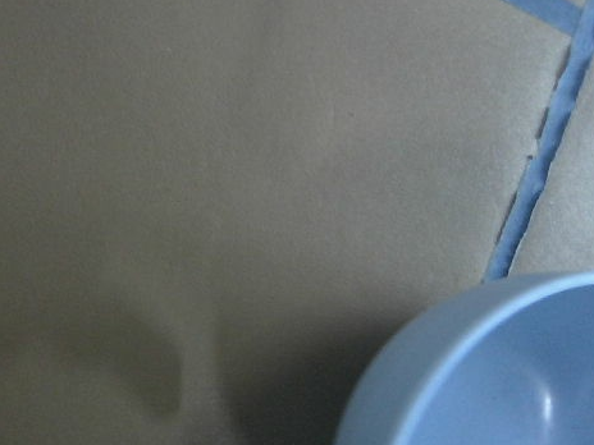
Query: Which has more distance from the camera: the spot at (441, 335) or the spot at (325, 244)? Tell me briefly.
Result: The spot at (325, 244) sits farther back.
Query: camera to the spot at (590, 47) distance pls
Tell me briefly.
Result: Maybe 203 mm.
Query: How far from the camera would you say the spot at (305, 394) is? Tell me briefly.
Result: Depth: 190 mm.
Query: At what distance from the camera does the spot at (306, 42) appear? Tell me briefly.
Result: Roughly 174 mm from the viewpoint.
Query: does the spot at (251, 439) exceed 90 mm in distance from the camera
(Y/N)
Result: Y.
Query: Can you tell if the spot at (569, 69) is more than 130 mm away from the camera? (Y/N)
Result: Y.
